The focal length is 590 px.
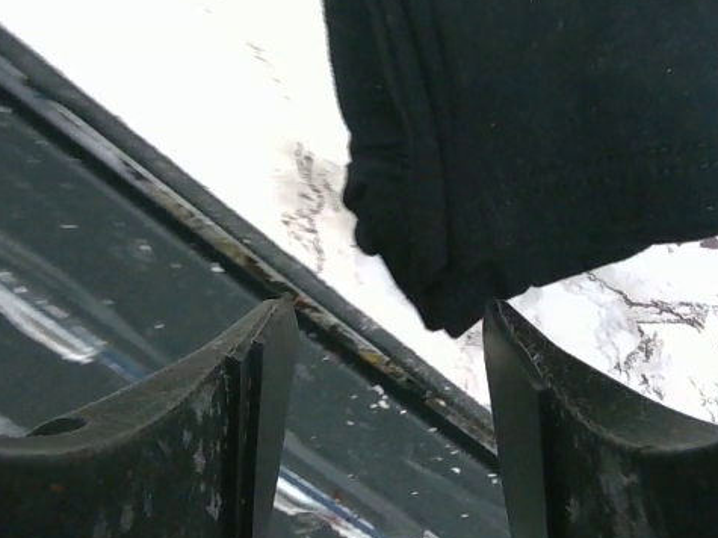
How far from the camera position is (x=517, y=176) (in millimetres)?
144

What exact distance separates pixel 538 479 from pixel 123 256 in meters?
0.16

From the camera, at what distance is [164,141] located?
0.18 meters

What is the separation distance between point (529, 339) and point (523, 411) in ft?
0.07

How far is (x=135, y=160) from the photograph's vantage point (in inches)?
7.35

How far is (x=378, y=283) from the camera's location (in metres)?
0.19

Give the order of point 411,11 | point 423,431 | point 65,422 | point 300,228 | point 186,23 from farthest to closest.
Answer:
point 423,431, point 300,228, point 186,23, point 411,11, point 65,422

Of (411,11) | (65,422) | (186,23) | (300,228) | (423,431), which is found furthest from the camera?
(423,431)

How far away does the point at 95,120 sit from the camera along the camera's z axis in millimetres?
181

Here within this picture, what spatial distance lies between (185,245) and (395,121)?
0.278 ft

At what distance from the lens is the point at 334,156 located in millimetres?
168

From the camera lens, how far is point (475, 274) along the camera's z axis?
0.16 meters

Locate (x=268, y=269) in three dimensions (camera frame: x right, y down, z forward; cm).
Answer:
(-2.9, 0.0, 19.7)

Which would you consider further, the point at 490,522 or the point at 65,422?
the point at 490,522

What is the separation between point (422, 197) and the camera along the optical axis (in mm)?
152

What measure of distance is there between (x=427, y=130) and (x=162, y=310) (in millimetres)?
117

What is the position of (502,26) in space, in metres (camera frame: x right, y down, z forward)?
(0.033, -0.056, 0.132)

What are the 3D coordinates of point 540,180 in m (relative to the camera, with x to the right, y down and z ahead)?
(0.045, -0.022, 0.143)

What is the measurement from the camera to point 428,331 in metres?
0.19

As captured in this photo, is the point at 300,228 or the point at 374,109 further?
the point at 300,228

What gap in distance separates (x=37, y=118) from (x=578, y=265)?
166 mm

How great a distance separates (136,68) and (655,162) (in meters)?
0.14

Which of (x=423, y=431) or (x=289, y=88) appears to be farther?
(x=423, y=431)
